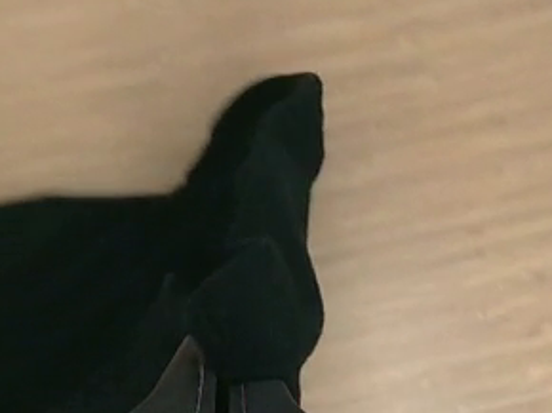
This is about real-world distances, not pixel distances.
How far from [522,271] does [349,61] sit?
0.156m

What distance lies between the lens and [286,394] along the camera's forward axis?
0.356 ft

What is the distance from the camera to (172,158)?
426mm

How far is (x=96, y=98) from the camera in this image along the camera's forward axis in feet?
1.401

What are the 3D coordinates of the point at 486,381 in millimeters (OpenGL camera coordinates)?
(119, -100, -423)

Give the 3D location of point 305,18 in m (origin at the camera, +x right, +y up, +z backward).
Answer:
(0.017, 0.108, -0.443)

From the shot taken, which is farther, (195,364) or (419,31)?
(419,31)

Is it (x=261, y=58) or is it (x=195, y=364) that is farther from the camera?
(x=261, y=58)

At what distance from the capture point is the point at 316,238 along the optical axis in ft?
1.397

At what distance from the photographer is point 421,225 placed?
1.416 ft

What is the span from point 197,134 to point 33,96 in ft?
0.314

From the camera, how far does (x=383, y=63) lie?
1.454 feet

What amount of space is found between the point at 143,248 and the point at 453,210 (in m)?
0.178

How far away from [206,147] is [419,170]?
0.403ft

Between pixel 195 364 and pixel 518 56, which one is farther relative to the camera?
pixel 518 56

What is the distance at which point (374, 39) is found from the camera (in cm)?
44.5

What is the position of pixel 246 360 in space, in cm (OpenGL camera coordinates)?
(-0.5, -2.6, -12.3)

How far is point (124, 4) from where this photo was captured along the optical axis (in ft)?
1.431

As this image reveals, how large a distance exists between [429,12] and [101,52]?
192 millimetres

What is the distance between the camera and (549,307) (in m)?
0.431

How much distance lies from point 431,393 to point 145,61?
249 millimetres
